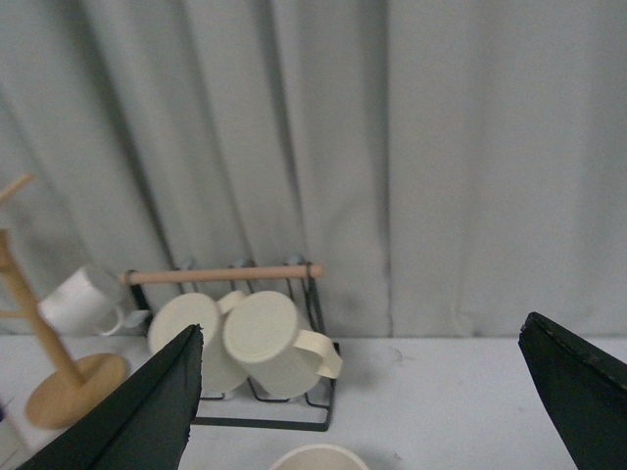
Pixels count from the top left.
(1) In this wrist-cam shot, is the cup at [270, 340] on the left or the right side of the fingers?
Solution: left
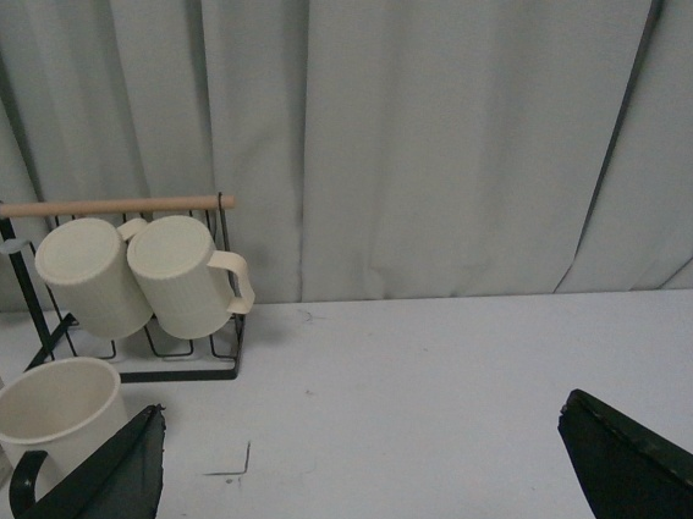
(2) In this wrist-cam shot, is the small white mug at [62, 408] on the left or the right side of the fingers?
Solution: left
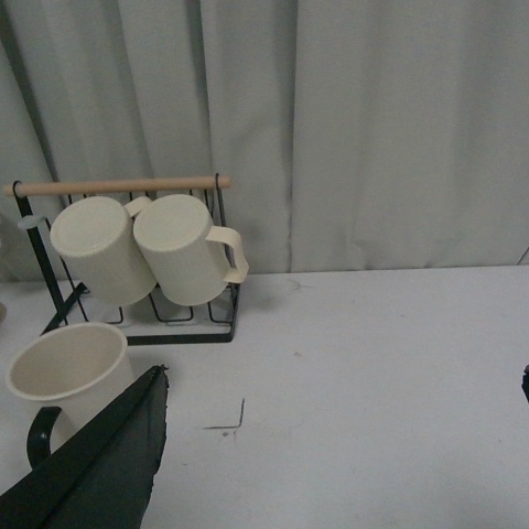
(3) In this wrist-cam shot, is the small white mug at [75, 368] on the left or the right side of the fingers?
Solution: left
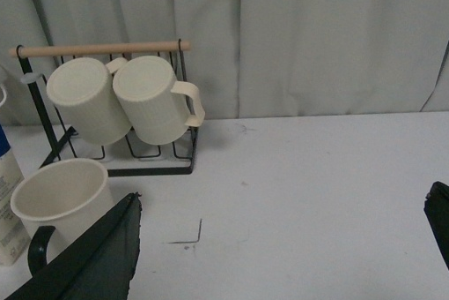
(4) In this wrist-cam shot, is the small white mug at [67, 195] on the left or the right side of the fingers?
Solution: left
